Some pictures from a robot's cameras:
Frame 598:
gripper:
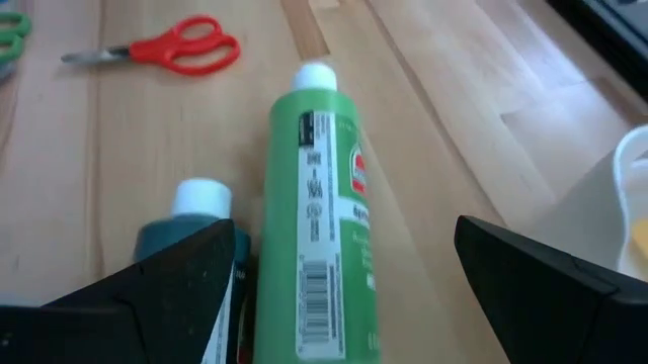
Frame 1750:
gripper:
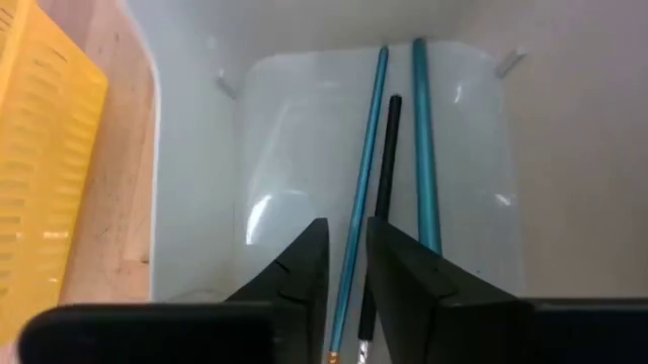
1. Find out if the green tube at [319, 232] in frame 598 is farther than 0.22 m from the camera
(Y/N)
N
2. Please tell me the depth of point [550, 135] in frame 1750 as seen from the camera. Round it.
Its depth is about 0.14 m.
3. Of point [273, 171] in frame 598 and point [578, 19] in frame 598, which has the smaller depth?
Point [273, 171] in frame 598, I think.
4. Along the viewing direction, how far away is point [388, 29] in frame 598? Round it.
Approximately 0.26 m.
